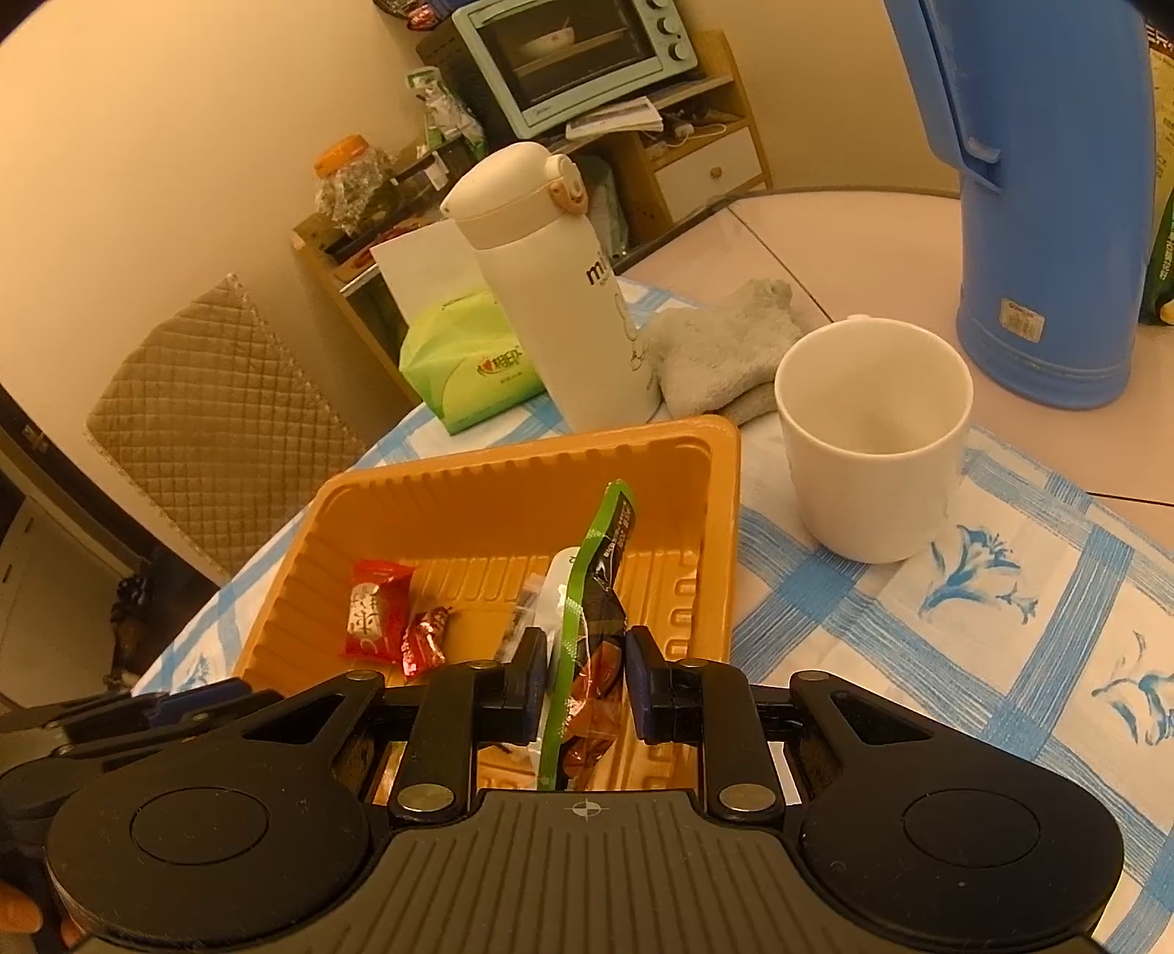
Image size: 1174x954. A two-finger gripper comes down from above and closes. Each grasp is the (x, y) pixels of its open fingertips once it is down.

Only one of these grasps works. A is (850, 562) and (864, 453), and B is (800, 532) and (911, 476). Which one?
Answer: A

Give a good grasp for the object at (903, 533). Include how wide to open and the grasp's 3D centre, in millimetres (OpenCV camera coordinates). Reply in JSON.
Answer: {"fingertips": [[776, 429], [974, 443]], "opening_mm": 90, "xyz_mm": [122, -30, 208]}

